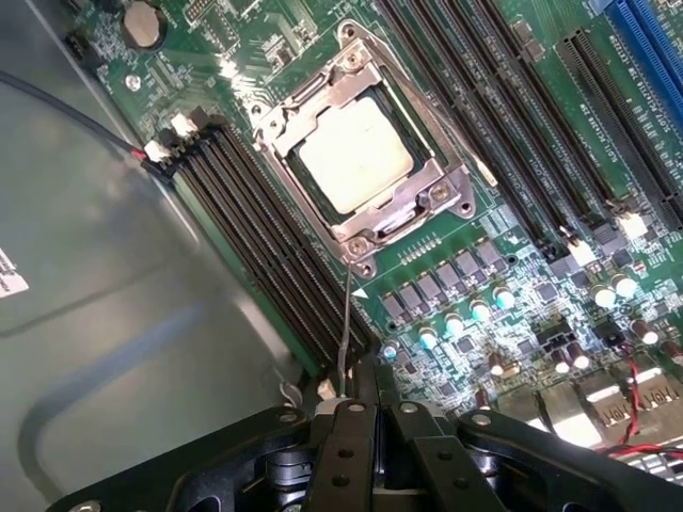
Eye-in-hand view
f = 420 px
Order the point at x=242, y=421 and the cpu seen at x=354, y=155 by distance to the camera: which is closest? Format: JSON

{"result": "point at x=242, y=421"}

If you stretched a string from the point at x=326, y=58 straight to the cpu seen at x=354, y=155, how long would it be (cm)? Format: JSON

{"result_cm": 4.6}

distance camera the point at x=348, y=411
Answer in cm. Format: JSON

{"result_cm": 10.9}

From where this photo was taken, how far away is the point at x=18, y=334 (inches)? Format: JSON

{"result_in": 4.9}

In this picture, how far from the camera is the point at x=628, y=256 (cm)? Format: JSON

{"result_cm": 18.0}

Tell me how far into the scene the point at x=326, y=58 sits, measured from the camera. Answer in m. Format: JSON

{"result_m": 0.189}

